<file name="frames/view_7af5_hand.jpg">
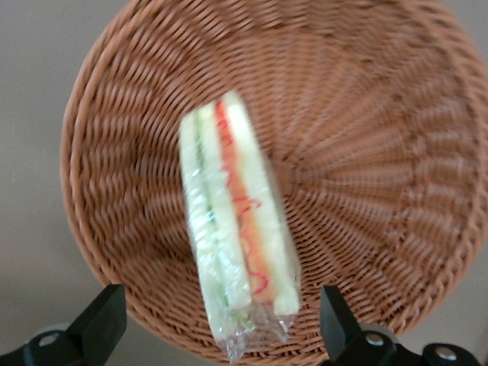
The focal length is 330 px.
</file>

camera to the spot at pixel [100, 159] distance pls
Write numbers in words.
twenty-four centimetres

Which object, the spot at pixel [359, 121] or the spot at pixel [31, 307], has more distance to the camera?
the spot at pixel [31, 307]

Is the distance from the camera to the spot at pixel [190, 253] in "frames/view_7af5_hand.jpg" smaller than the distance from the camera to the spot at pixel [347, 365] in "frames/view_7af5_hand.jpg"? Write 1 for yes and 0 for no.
0

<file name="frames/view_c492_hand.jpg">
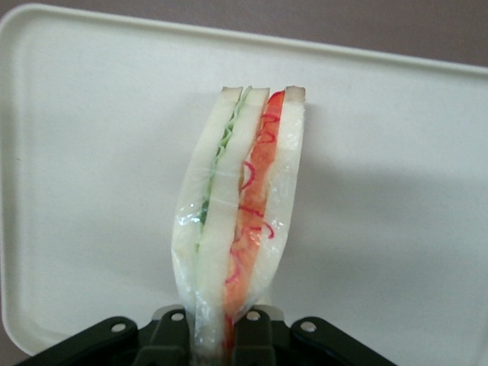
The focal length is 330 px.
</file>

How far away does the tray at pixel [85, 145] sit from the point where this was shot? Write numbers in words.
twenty-four centimetres

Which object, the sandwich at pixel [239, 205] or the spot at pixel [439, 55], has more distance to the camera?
the spot at pixel [439, 55]

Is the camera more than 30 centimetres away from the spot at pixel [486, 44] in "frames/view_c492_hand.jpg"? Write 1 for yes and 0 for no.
0

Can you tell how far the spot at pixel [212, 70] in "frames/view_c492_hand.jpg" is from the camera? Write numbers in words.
twenty-two centimetres

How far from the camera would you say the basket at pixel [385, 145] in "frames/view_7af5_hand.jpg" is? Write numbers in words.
twenty-five centimetres

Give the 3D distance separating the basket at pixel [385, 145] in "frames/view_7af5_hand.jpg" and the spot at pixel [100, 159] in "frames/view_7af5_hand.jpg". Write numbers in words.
twenty-one centimetres

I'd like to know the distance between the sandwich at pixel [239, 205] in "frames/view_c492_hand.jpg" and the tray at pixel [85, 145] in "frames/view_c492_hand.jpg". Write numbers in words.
sixteen centimetres

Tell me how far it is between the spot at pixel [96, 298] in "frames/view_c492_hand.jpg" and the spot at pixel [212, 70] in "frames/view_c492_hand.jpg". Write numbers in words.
twenty centimetres

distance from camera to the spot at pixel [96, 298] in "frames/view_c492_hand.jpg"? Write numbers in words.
twenty-seven centimetres

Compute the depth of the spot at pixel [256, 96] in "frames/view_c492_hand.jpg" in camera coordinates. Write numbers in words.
sixteen centimetres

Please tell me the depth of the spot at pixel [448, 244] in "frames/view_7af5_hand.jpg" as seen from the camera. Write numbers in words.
twenty-three centimetres

